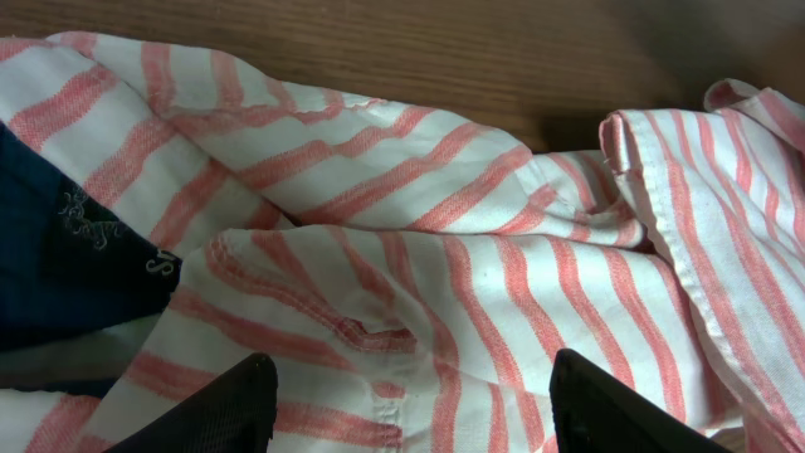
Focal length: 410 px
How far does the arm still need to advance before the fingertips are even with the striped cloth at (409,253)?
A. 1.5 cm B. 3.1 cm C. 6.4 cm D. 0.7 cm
C

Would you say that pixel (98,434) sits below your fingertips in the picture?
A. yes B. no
A

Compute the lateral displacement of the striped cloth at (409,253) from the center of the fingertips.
Right: 0.2 cm.

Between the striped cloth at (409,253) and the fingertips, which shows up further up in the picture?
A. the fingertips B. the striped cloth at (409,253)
B

